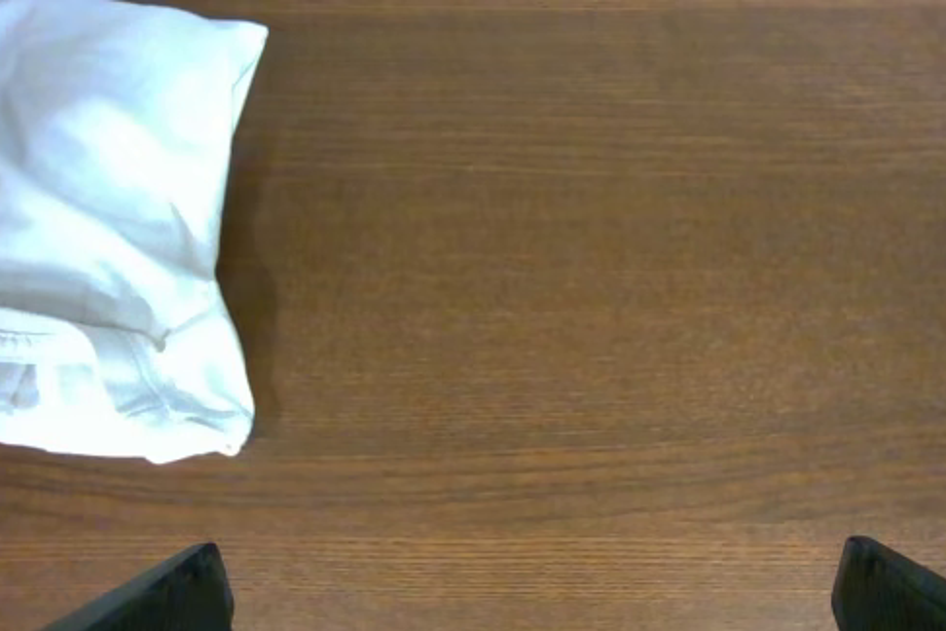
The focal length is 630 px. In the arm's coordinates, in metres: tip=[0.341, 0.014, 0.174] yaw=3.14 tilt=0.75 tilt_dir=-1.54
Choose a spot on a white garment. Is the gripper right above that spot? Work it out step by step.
White garment: pixel (80, 232)
Where the gripper would land: (546, 556)
Offset right in the picture ≈ -0.203 m
Offset up in the picture ≈ 0.132 m
Picture right, in the arm's axes = (cos(yaw), sin(yaw)) = (cos(3.14), sin(3.14)) = (-1.000, 0.002)
Picture up, in the arm's axes = (-sin(yaw), cos(yaw)) = (-0.002, -1.000)
Move = offset right × picture right + offset up × picture up = -0.203 × (-1.000, 0.002) + 0.132 × (-0.002, -1.000) = (0.203, -0.132) m
Goal = tip + move = (0.341, 0.014) + (0.203, -0.132) = (0.544, -0.118) m
Distance to move = √(0.203² + (-0.132)²) = 0.242 m
Lined up (within 0.02 m)? 0.242 ≥ 0.02, so no
